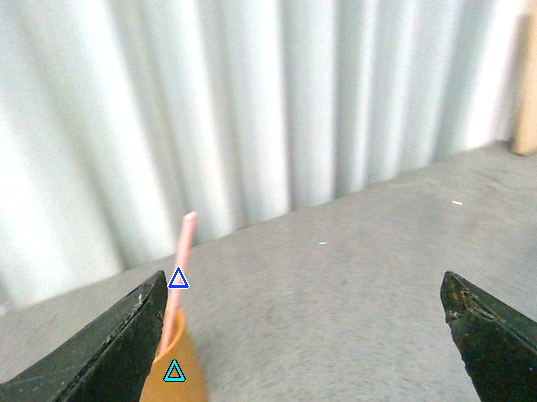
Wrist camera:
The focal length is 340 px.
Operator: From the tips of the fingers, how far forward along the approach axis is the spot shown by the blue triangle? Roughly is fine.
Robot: about 152 mm
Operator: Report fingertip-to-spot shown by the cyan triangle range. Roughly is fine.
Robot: about 255 mm
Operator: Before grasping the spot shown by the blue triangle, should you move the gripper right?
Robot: nope
